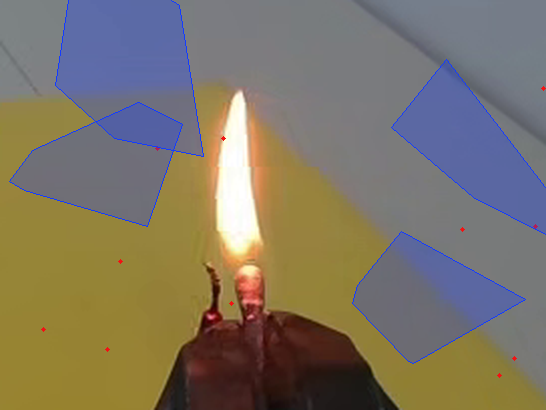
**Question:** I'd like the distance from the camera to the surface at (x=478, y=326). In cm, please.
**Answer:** 40.7 centimeters

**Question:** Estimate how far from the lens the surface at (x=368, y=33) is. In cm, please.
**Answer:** 70.8 centimeters

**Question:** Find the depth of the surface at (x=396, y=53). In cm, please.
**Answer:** 68.8 centimeters

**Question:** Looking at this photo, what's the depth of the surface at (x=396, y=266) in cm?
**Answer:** 40.0 centimeters

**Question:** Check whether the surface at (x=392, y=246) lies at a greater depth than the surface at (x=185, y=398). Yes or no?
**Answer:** yes

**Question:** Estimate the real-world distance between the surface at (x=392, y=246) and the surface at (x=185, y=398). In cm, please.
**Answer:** 34.7 centimeters

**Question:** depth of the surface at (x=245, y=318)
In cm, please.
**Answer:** 9.6 centimeters

